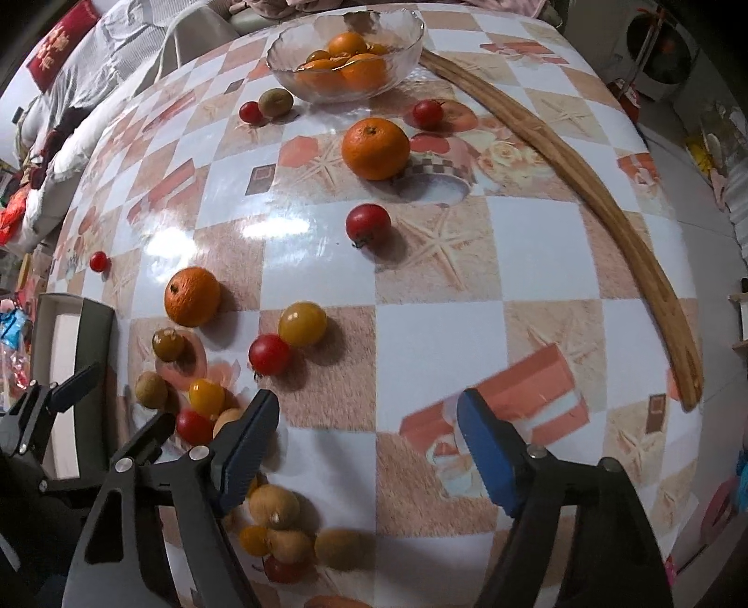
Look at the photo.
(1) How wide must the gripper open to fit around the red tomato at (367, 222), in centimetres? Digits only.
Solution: 2.2
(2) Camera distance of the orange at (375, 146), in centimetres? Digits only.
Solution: 13.0
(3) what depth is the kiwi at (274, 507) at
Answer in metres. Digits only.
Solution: 0.112
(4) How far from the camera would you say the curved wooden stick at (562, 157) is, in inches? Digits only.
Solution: 5.1
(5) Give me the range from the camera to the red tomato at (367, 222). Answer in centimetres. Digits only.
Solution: 13.3
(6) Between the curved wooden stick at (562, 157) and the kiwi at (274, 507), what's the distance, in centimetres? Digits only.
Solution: 25.8
